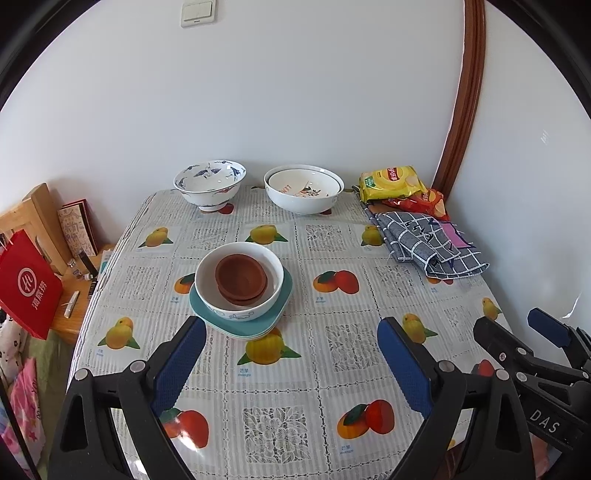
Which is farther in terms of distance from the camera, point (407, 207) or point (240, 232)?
point (407, 207)

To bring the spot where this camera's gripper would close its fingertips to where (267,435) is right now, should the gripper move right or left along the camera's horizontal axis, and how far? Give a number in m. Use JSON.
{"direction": "left", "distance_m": 0.029}

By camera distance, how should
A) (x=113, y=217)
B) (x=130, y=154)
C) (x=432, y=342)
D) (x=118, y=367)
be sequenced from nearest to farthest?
(x=118, y=367), (x=432, y=342), (x=130, y=154), (x=113, y=217)

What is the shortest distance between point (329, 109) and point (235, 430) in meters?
0.704

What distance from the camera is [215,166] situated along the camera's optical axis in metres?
0.562

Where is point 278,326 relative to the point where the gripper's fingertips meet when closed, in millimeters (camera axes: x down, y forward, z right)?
(69, 201, -20)

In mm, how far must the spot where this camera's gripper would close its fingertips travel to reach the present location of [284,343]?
203

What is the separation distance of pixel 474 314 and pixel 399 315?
20.0 cm

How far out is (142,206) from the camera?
53.1cm

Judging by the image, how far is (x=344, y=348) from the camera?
311 mm

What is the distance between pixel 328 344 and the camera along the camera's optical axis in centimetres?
31.5

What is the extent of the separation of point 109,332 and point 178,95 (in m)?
0.569

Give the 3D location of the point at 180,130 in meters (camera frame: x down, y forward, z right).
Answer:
(-0.345, 0.494, -0.304)

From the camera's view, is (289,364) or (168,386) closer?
(168,386)

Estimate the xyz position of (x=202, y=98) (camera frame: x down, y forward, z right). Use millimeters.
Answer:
(-411, 448, -231)

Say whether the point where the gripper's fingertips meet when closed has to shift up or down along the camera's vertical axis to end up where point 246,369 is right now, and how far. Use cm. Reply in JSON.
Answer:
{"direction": "down", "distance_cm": 11.6}

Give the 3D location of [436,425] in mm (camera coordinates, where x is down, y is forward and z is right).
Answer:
(48, 41, 41)

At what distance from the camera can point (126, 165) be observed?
20.23 inches

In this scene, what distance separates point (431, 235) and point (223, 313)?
490 mm

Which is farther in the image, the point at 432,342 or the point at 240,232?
the point at 240,232

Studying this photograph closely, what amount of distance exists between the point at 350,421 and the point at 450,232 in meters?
0.497

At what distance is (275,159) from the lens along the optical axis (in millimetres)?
601

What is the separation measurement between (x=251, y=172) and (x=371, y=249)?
0.393 m

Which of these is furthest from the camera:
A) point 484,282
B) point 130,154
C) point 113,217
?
point 113,217

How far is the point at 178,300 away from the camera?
0.344 m

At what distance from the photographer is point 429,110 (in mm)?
509

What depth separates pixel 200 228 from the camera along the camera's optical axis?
0.479 meters
